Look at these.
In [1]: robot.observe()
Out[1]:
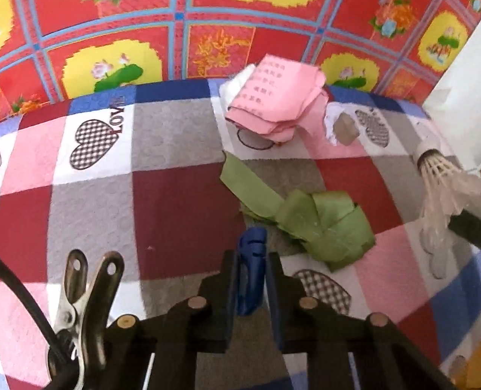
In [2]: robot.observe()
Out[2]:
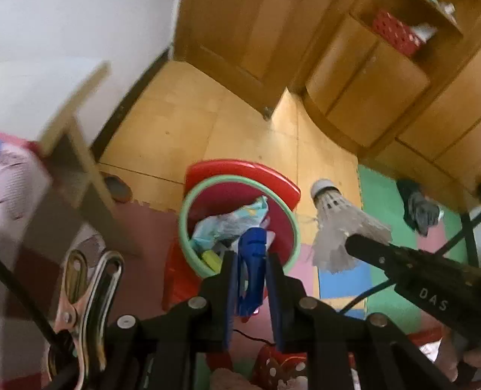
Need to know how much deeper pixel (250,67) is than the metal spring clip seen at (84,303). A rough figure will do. approximately 44 in
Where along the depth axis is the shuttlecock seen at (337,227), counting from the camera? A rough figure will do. approximately 6 in
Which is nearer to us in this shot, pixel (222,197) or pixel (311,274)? pixel (222,197)
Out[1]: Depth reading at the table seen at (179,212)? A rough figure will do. approximately 6 in
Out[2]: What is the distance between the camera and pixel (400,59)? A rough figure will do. approximately 31 in
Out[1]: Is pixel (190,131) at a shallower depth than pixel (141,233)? nope
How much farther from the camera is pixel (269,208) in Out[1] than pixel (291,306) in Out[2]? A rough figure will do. 3 in
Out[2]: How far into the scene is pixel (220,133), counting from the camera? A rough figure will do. approximately 47 in
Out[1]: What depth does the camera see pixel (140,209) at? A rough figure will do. approximately 6 in
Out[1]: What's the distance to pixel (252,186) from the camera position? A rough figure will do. approximately 7 in
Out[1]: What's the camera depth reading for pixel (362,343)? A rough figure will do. approximately 2 in
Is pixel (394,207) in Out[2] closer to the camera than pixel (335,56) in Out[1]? nope
